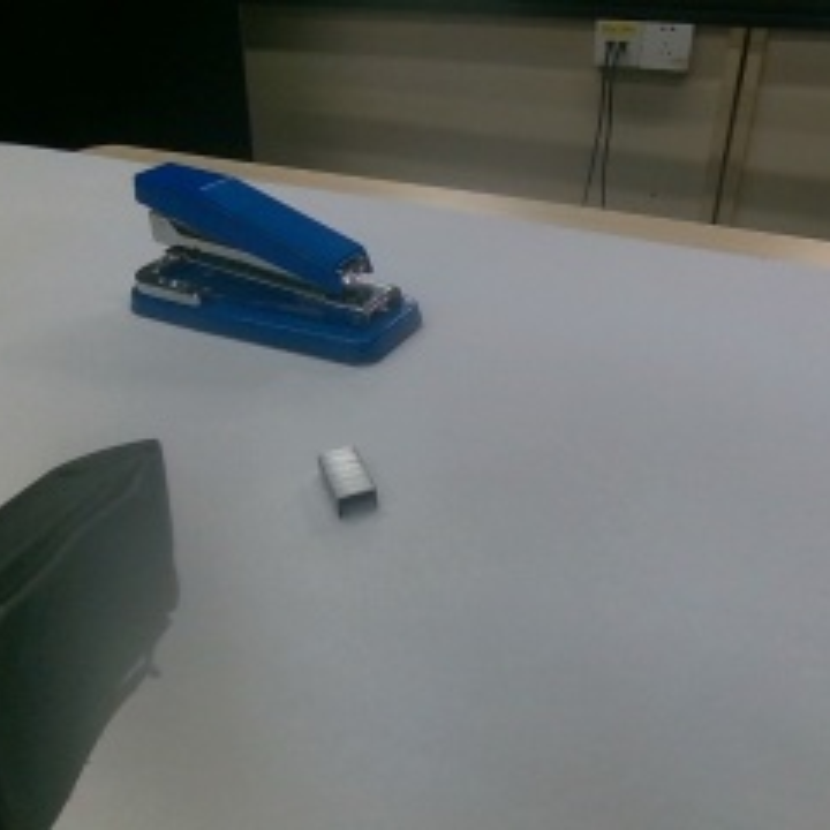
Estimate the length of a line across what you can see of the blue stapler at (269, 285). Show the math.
Real size ≈ 5.7 cm
Edge pixels: (257, 339), (288, 208)
Size in the image = √((288 − 257)² + (339 − 208)²) = 135 px
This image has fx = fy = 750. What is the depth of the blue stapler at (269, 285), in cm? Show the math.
Distance from the camera = focal length × real size ÷ size in the image = 750 × 5.7 ÷ 135 = 31.7 cm
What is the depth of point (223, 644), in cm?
18.8
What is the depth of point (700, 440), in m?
0.258
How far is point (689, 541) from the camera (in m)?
0.217
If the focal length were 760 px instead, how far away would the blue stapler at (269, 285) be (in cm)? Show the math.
Distance from the camera = focal length × real size ÷ size in the image = 760 × 5.7 ÷ 135 = 32.1 cm
